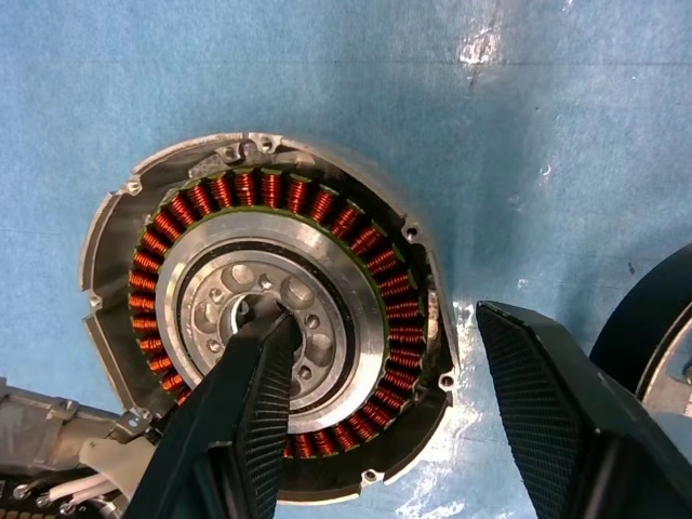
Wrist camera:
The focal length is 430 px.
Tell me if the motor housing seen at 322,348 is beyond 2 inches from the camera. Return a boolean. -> True
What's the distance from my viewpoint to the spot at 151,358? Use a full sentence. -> As far as I can tell, the spot at 151,358 is 4.7 inches from the camera.
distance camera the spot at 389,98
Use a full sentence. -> The distance from the camera to the spot at 389,98 is 4.3 inches.
